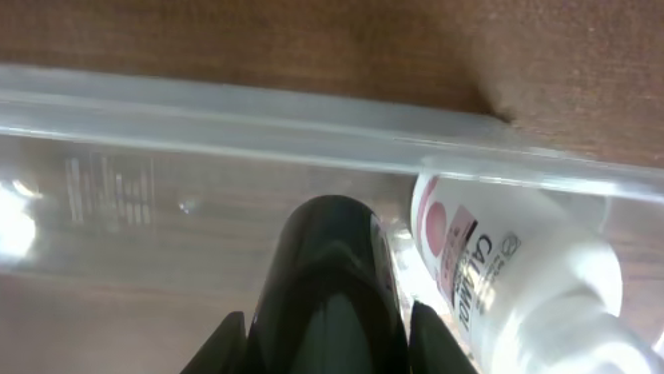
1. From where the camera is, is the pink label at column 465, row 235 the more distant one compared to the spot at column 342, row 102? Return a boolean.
False
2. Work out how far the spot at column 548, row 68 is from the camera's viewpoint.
I'd say 19.2 cm.
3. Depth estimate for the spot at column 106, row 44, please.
About 18.1 cm.
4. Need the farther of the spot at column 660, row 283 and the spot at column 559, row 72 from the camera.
The spot at column 660, row 283, it's more distant.
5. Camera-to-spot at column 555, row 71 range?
Estimated at 19.3 cm.
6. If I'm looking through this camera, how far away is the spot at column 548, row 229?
12.6 cm or so.
